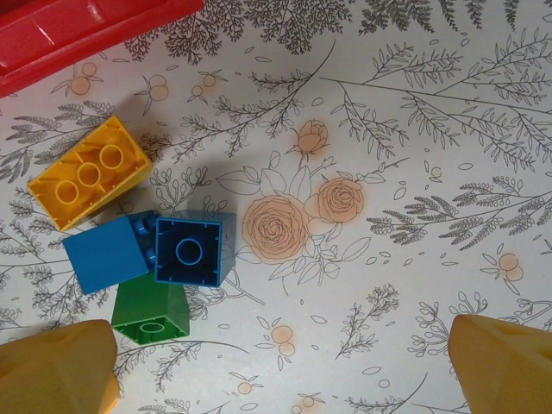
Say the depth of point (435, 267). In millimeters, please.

196 mm

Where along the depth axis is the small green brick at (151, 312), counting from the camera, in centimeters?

17.6 cm

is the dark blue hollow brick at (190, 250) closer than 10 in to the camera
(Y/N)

Y

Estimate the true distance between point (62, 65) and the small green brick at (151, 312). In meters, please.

0.135 m

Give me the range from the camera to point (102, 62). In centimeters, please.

19.5 cm

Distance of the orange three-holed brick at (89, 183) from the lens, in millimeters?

182 mm

